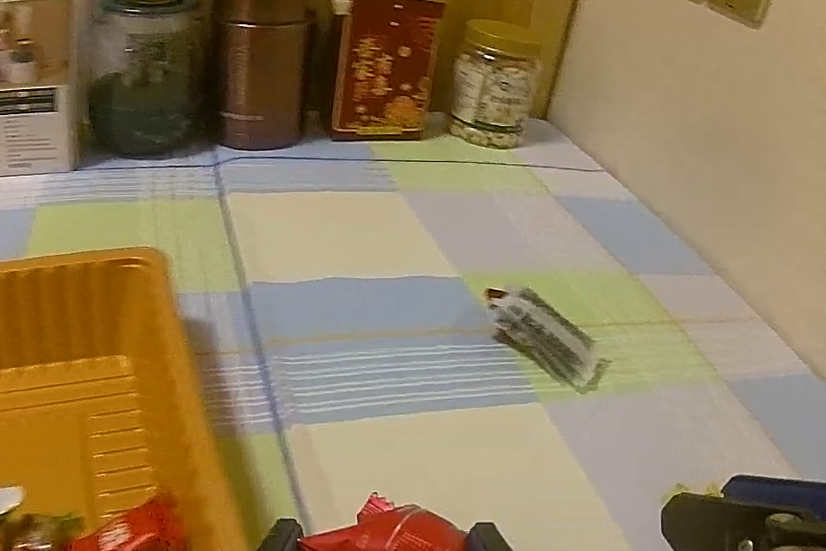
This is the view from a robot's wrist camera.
To push the black-and-white snack packet at (546, 337) toward the brown canister at (263, 56), should I put my hand on the left or right side of the black-and-white snack packet at (546, 337), as seen from the camera?
Answer: right
Which appears later when sweeping across the photo from left to right, the brown canister at (263, 56) or the black-and-white snack packet at (546, 337)?
Answer: the black-and-white snack packet
